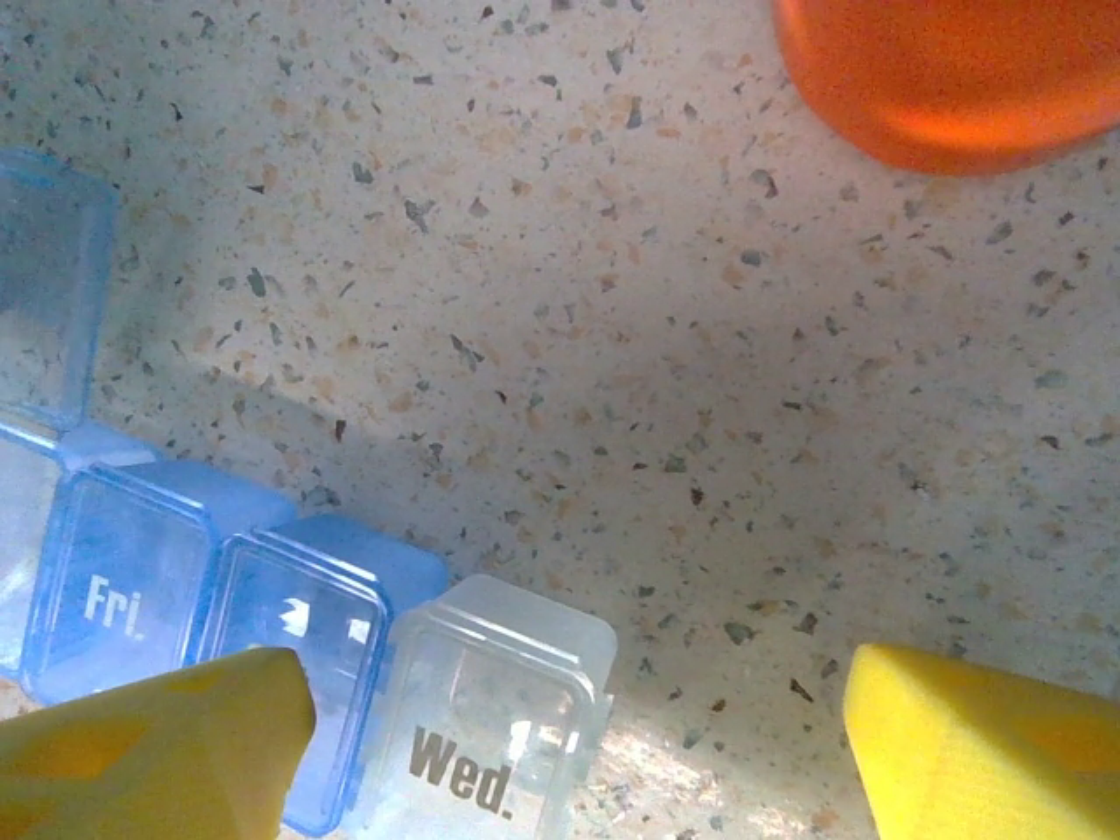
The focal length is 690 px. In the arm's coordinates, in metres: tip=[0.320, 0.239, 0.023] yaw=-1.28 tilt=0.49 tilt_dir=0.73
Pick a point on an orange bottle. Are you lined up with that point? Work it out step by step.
Orange bottle: pixel (954, 79)
Going straight down, the gripper lands at: (576, 675)
Error right in the image ≈ 0.046 m
Error up in the image ≈ 0.075 m
Image right, in the arm's axes = (cos(yaw), sin(yaw)) = (cos(-1.28), sin(-1.28)) = (0.287, -0.958)
Image up, in the arm's axes = (-sin(yaw), cos(yaw)) = (0.958, 0.287)
Move = error right * image right + error up * image up = 0.046 * (0.287, -0.958) + 0.075 * (0.958, 0.287) = (0.085, -0.023) m
Target = tip + move = (0.320, 0.239) + (0.085, -0.023) = (0.405, 0.216) m
Length of the move = sqrt(0.085^2 + (-0.023)^2) = 0.088 m
Lined up (within 0.02 m)? 0.088 >= 0.02, so no
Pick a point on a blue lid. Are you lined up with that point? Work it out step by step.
Blue lid: pixel (44, 289)
Going straight down, the gripper lands at: (576, 675)
Error right in the image ≈ -0.105 m
Error up in the image ≈ 0.061 m
Image right, in the arm's axes = (cos(yaw), sin(yaw)) = (cos(-1.28), sin(-1.28)) = (0.287, -0.958)
Image up, in the arm's axes = (-sin(yaw), cos(yaw)) = (0.958, 0.287)
Move = error right * image right + error up * image up = -0.105 * (0.287, -0.958) + 0.061 * (0.958, 0.287) = (0.028, 0.118) m
Target = tip + move = (0.320, 0.239) + (0.028, 0.118) = (0.348, 0.357) m
Length of the move = sqrt(0.028^2 + 0.118^2) = 0.121 m
Lined up (within 0.02 m)? 0.121 >= 0.02, so no
